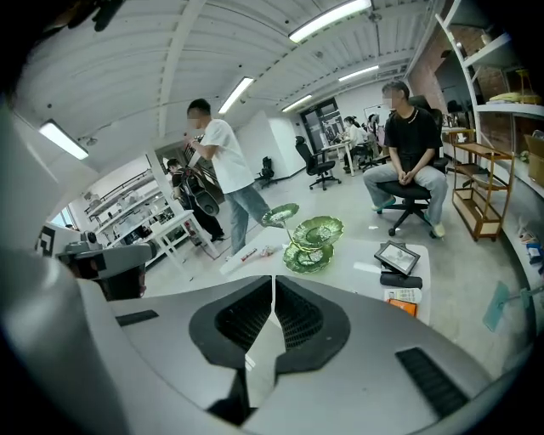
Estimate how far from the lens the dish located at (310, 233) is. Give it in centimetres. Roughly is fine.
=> 52 centimetres
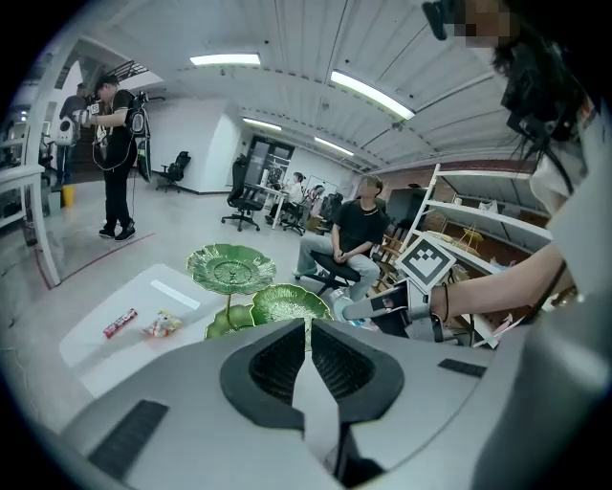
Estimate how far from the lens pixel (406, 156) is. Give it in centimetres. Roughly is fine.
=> 288 centimetres
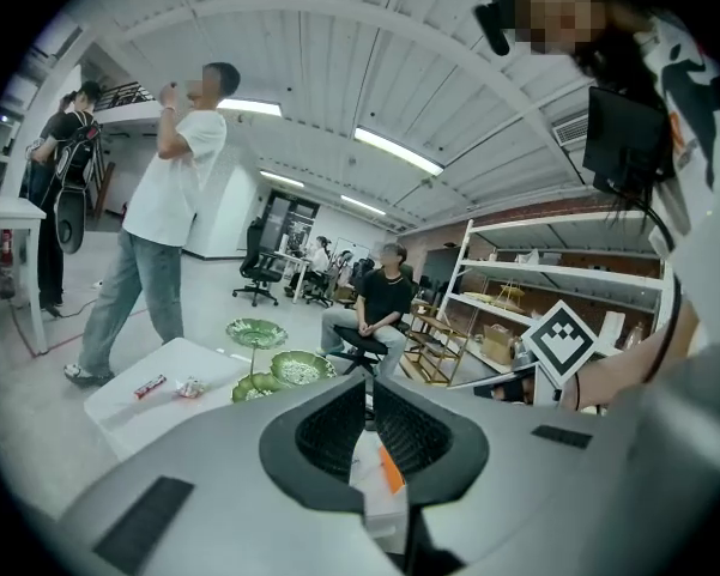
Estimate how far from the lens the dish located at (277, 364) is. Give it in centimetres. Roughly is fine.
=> 49 centimetres
